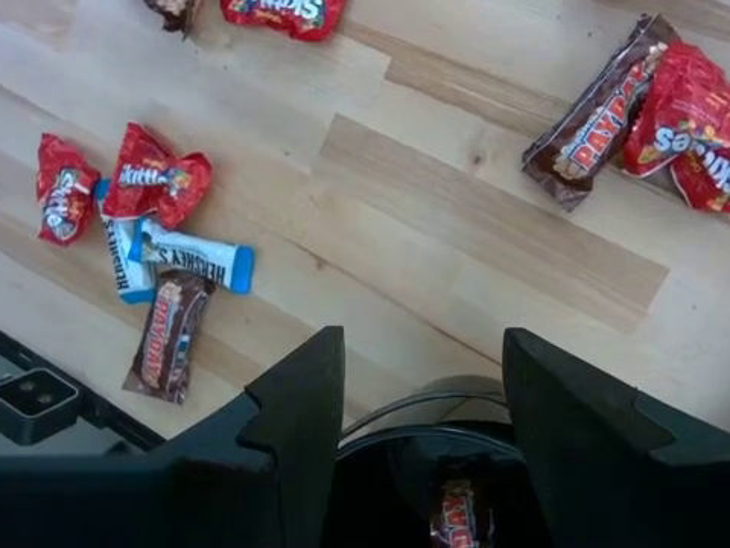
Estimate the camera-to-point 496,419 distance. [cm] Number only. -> 21.2
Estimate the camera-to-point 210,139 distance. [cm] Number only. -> 34.3
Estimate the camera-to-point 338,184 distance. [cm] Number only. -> 31.9
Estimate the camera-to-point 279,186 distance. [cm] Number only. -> 33.2
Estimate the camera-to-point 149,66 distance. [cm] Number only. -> 35.0
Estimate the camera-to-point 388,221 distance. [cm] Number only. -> 31.2
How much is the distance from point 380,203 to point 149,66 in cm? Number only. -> 19.3
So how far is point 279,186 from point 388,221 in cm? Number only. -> 7.9
